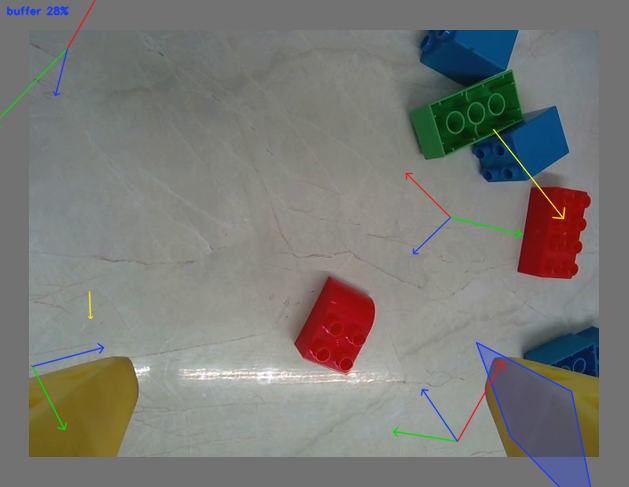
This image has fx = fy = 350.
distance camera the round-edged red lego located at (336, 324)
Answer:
19.8 cm
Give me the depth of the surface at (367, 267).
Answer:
22.2 cm
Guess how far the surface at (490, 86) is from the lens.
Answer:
21.2 cm
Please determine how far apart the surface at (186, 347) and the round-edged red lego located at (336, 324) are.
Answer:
8.5 cm
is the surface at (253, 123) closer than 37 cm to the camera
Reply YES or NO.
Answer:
YES
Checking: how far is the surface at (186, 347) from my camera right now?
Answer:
19.5 cm
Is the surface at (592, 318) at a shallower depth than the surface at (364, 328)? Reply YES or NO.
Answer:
NO
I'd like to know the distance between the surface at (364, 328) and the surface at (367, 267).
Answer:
3.9 cm
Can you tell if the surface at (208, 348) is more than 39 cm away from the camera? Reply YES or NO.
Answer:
NO
